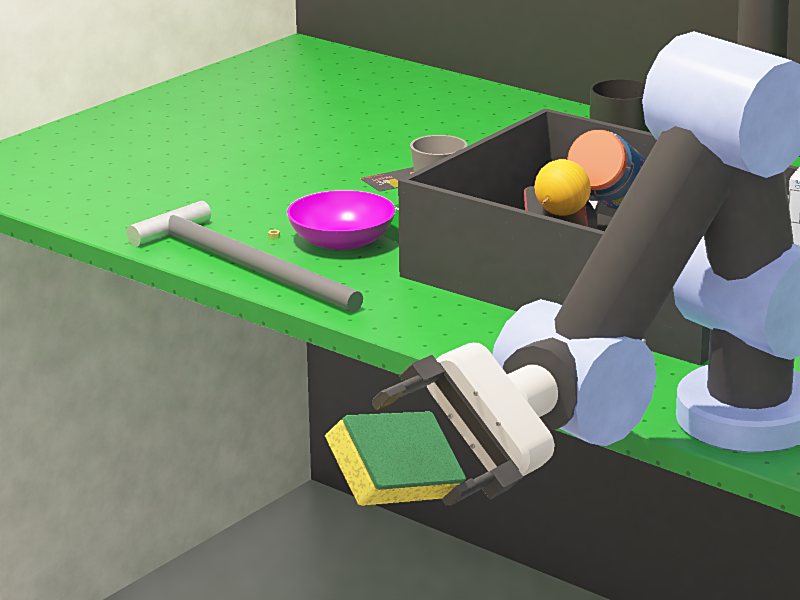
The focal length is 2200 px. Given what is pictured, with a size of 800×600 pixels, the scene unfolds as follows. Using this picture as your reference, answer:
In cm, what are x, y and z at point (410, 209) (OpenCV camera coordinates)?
(1.2, -10.3, 250.1)

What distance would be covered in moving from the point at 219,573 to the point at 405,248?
108.9cm

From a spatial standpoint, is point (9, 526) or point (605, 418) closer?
point (605, 418)

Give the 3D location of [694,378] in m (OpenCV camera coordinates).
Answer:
(0.298, 0.079, 2.221)

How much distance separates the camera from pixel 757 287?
2082 millimetres

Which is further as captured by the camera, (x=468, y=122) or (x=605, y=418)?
(x=468, y=122)

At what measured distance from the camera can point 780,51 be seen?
2.57 metres

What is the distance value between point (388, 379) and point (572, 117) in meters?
0.94

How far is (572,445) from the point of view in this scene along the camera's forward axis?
3316mm

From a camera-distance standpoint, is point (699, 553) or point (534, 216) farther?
point (699, 553)

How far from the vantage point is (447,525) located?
355.0 centimetres

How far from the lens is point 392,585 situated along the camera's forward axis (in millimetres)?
3417

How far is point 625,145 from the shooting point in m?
2.54

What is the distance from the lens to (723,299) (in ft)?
6.93

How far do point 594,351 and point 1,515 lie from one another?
53.98 inches

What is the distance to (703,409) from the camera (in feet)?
7.08

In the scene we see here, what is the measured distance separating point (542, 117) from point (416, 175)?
0.847 feet

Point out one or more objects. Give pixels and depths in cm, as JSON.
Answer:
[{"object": "jar", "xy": [607, 165], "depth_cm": 252.7}, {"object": "sponge", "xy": [394, 457], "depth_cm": 184.3}]
